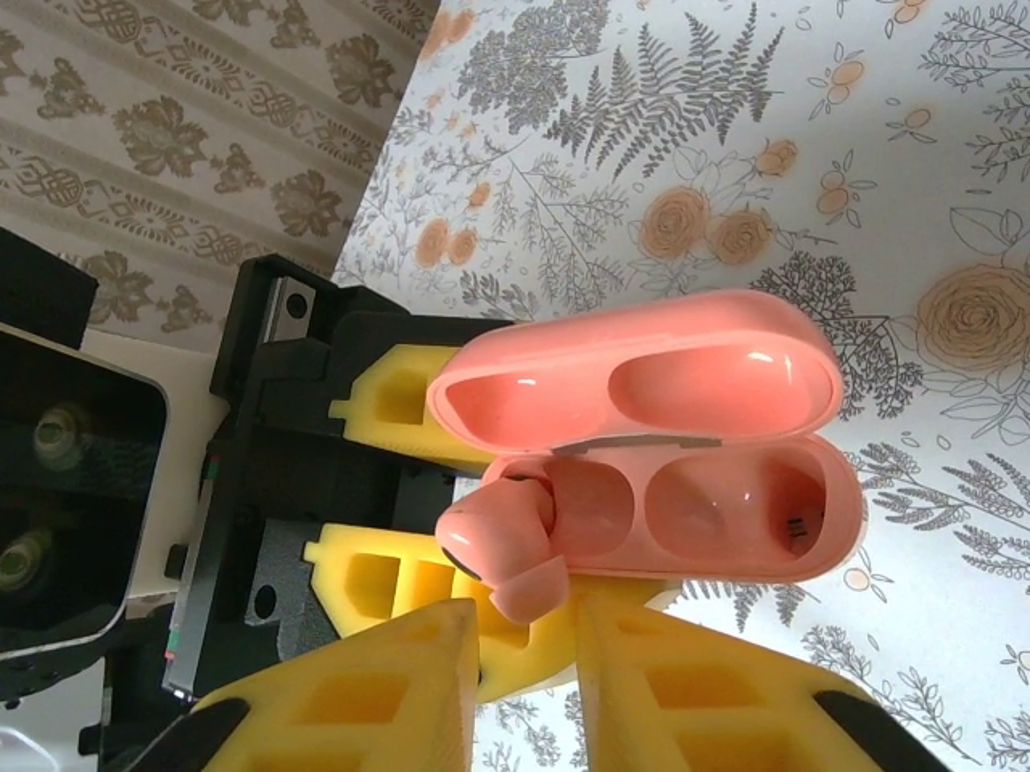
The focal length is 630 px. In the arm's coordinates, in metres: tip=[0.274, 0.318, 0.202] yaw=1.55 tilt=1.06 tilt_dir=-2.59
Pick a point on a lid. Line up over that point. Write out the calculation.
Lid: at (728, 365)
Spot straight below the gripper: (527, 624)
Offset right in the picture ≈ 0.036 m
Offset up in the picture ≈ 0.031 m
Picture right, in the arm's axes = (cos(yaw), sin(yaw)) = (cos(1.55), sin(1.55)) = (0.021, 1.000)
Picture up, in the arm's axes = (-sin(yaw), cos(yaw)) = (-1.000, 0.021)
Move = offset right · picture right + offset up · picture up = 0.036 · (0.021, 1.000) + 0.031 · (-1.000, 0.021) = (-0.030, 0.037) m
Target = tip + move = (0.274, 0.318) + (-0.030, 0.037) = (0.244, 0.355) m
Length of the move = √((-0.030)² + 0.037²) = 0.048 m
Lined up before the move (within 0.02 m)? 0.048 ≥ 0.02, so no
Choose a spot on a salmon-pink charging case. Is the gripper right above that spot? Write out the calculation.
Salmon-pink charging case: at (649, 427)
Spot straight below the gripper: (527, 624)
Offset right in the picture ≈ 0.023 m
Offset up in the picture ≈ 0.025 m
Picture right, in the arm's axes = (cos(yaw), sin(yaw)) = (cos(1.55), sin(1.55)) = (0.021, 1.000)
Picture up, in the arm's axes = (-sin(yaw), cos(yaw)) = (-1.000, 0.021)
Move = offset right · picture right + offset up · picture up = 0.023 · (0.021, 1.000) + 0.025 · (-1.000, 0.021) = (-0.025, 0.024) m
Target = tip + move = (0.274, 0.318) + (-0.025, 0.024) = (0.249, 0.342) m
Length of the move = √((-0.025)² + 0.024²) = 0.035 m
Lined up (within 0.02 m)? 0.035 ≥ 0.02, so no
